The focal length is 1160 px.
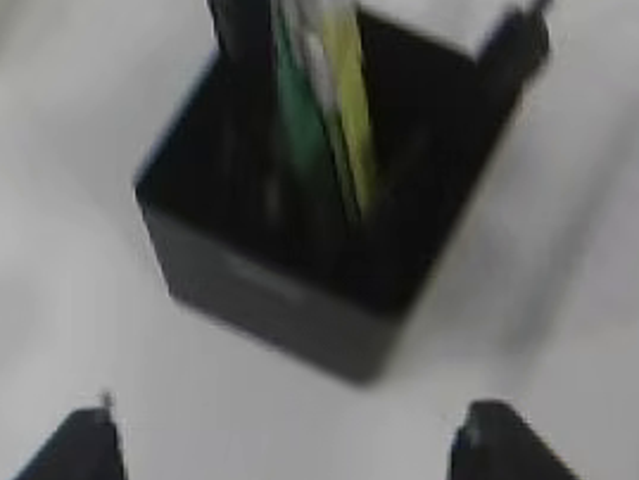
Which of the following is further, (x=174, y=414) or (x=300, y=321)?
(x=174, y=414)

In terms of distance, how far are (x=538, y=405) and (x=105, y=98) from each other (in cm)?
17.5

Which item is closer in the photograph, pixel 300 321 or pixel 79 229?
pixel 300 321

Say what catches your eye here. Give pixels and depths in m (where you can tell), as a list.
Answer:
- knife (321,108): 0.304 m
- holder (321,229)

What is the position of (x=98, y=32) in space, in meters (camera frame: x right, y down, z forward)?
(-0.078, -0.073, 0.405)

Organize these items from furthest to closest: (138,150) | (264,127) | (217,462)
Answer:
(138,150), (217,462), (264,127)

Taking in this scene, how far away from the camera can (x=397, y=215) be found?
289mm

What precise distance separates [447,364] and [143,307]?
9.8cm

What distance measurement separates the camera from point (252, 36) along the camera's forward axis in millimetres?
292

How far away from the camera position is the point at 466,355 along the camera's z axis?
36.8cm

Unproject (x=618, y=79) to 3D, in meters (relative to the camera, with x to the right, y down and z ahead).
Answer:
(0.102, -0.055, 0.397)

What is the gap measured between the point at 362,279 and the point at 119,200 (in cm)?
13.1

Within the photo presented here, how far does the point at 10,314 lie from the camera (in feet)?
1.219

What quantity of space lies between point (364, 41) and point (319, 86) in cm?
1.7

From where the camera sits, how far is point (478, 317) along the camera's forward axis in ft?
1.219

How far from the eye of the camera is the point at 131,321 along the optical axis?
14.60 inches

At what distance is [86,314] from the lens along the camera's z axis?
0.372 m

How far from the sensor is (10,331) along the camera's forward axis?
370mm
